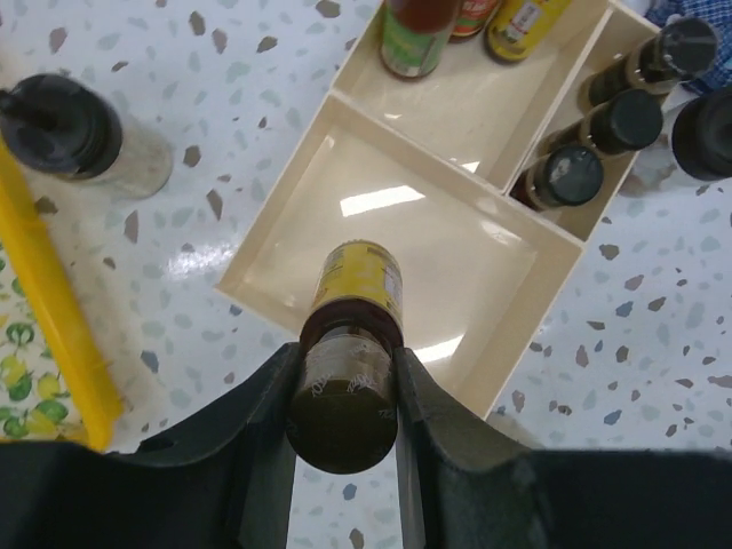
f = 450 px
How far does the small yellow-labelled bottle at [357, 284] lie from the point of view of this shot?
Options: 16cm | 9cm
16cm

If I'm looking through this camera, how far away is the surface at [494, 96]?
Options: 22cm | 40cm
40cm

Guess how far the surface at [374, 63] is from the lens.
Options: 23cm | 107cm | 64cm | 38cm
38cm

